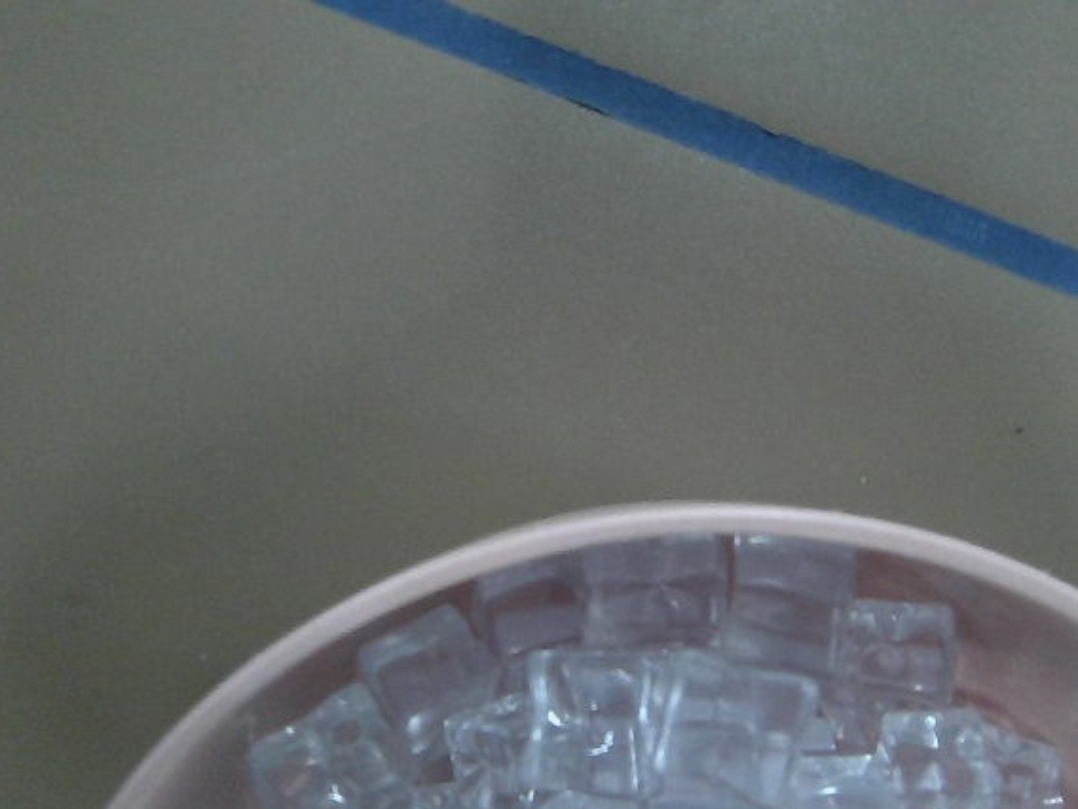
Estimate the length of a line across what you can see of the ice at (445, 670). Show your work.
True size ≈ 2.3 cm
Endpoints: (385, 714), (481, 645)
Apparent size = √((481 − 385)² + (714 − 645)²) = 118 px
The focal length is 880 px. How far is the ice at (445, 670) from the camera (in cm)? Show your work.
Depth = focal length × true size / apparent size = 880 × 2.3 / 118 = 17.2 cm
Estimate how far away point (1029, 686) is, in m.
0.161
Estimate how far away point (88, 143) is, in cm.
19.7
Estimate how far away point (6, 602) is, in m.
0.214
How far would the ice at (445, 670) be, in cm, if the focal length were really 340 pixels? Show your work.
Depth = focal length × true size / apparent size = 340 × 2.3 / 118 = 6.6 cm
